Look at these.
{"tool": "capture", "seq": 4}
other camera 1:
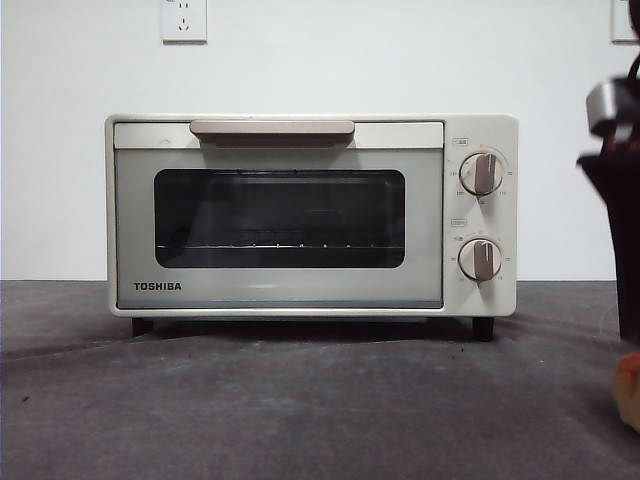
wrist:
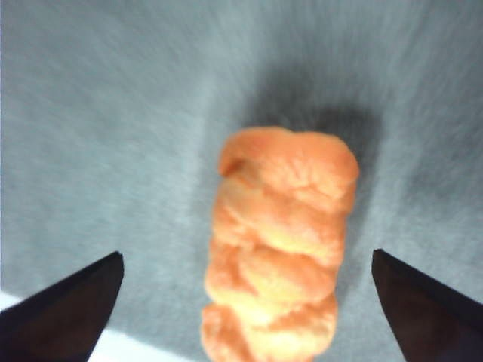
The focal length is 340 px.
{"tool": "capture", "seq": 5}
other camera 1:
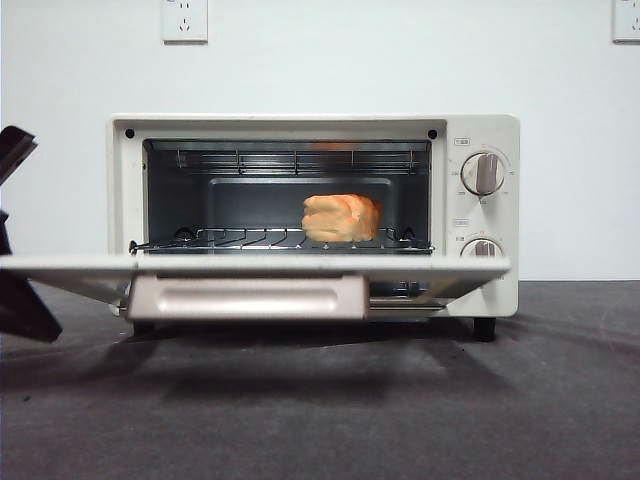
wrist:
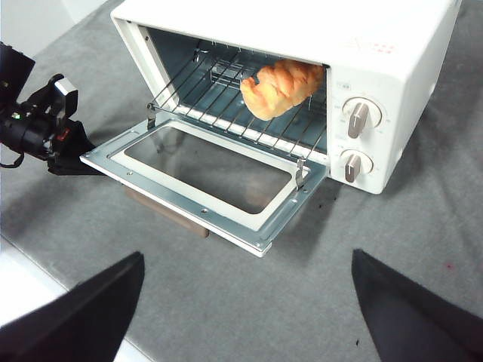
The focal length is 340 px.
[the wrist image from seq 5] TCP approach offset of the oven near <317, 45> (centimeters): 22.9
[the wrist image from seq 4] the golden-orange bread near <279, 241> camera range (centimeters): 12.3
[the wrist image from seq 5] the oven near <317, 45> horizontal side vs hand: right
